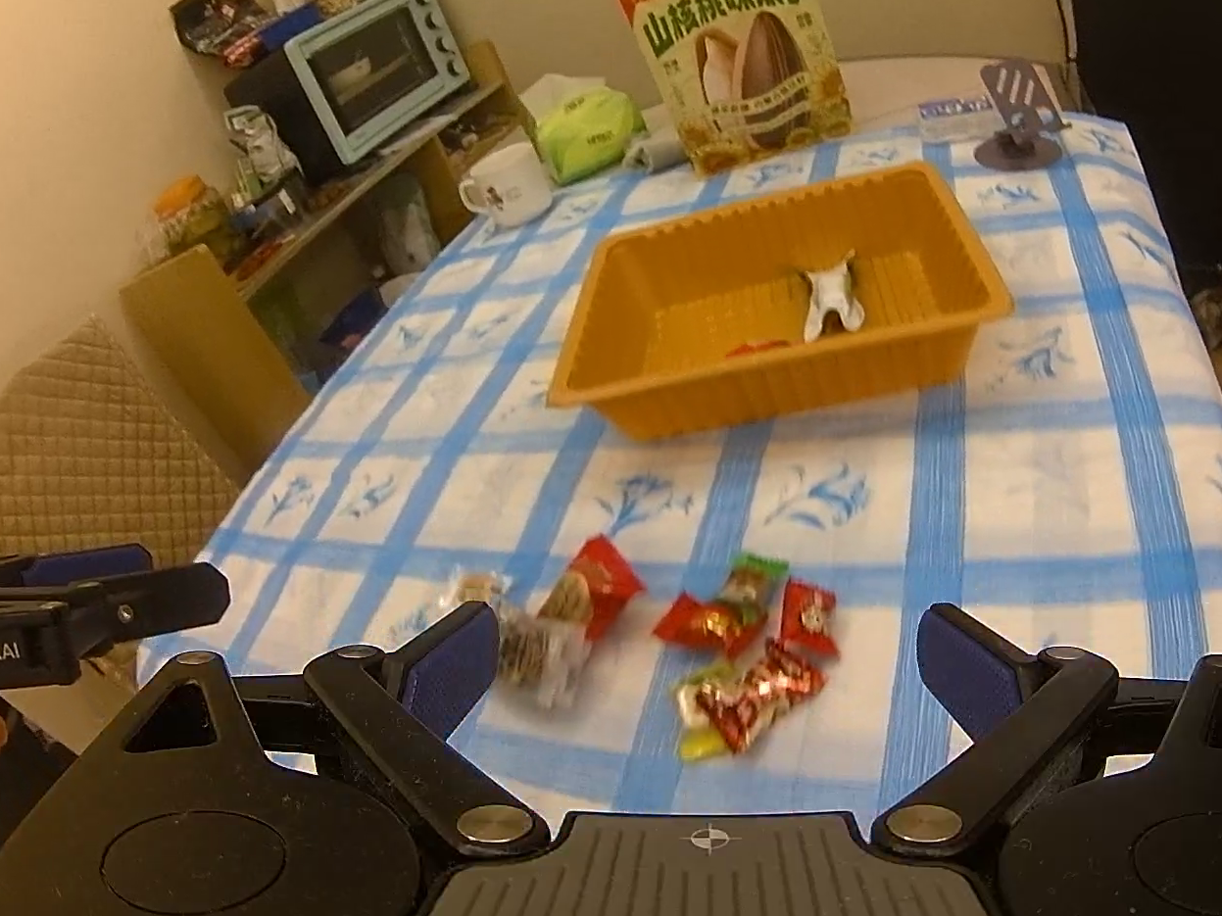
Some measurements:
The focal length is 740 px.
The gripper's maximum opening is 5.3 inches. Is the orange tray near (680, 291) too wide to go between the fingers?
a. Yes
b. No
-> a. Yes
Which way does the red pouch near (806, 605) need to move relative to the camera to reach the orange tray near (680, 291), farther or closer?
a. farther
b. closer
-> a. farther
